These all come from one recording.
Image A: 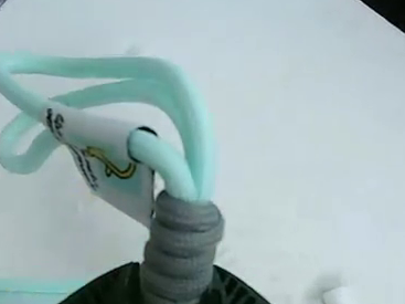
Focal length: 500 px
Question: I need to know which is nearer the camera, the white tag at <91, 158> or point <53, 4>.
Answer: the white tag at <91, 158>

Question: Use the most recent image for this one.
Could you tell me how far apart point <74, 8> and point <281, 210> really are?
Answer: ~10.1 inches

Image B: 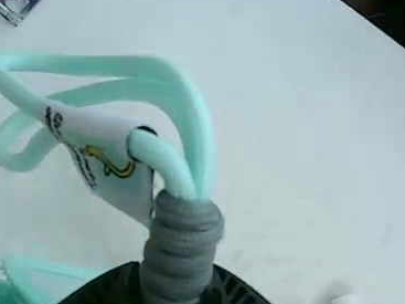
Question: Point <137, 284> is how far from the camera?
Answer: ~4.8 inches

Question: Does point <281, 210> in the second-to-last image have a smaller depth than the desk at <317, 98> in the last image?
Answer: yep

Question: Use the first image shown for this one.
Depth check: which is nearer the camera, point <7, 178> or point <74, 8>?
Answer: point <7, 178>

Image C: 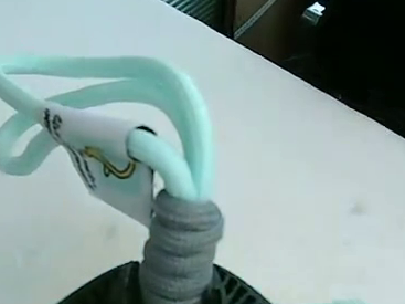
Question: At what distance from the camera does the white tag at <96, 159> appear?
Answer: ~4.9 inches

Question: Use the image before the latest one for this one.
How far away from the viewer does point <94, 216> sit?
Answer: ~14.8 inches

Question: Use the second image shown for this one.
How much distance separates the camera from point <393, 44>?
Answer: ~19.7 inches

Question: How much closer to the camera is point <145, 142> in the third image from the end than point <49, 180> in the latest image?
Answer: 12.0 inches

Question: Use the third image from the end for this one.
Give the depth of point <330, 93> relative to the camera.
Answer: ~17.6 inches

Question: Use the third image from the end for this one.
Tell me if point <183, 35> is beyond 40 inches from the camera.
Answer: nope

